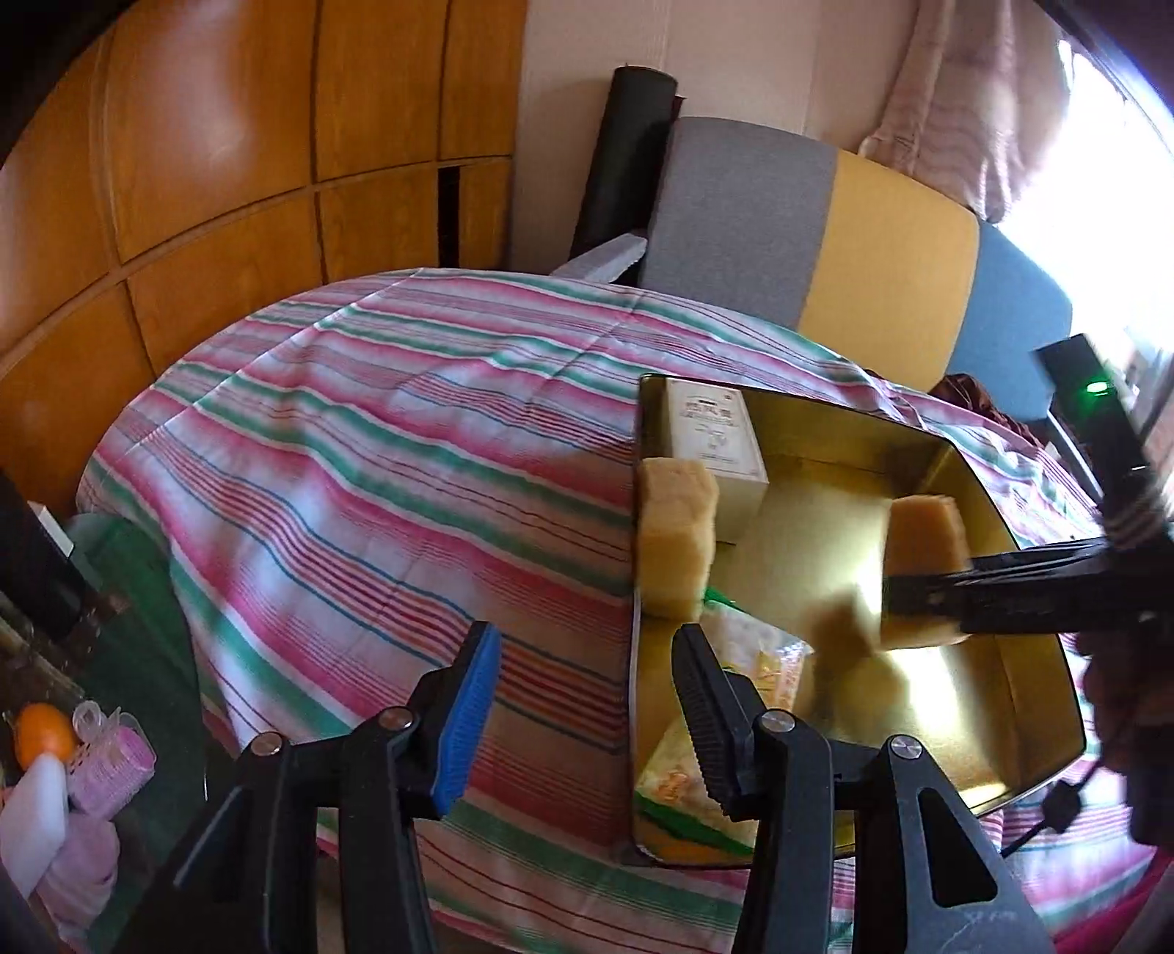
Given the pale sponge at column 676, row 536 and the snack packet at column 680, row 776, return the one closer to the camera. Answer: snack packet
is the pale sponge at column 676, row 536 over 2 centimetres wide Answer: yes
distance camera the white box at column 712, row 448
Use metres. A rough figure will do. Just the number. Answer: 0.23
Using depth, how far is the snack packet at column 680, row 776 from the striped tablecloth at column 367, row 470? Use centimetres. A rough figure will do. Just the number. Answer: 26
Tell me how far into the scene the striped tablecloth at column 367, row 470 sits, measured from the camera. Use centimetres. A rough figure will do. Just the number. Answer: 28
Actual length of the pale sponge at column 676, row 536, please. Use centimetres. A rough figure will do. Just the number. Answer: 7
